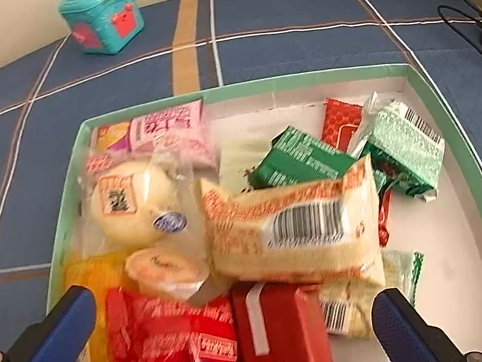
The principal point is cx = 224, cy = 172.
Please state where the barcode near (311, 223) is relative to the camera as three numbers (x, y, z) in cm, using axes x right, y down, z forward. (3.4, 1.4, 14.0)
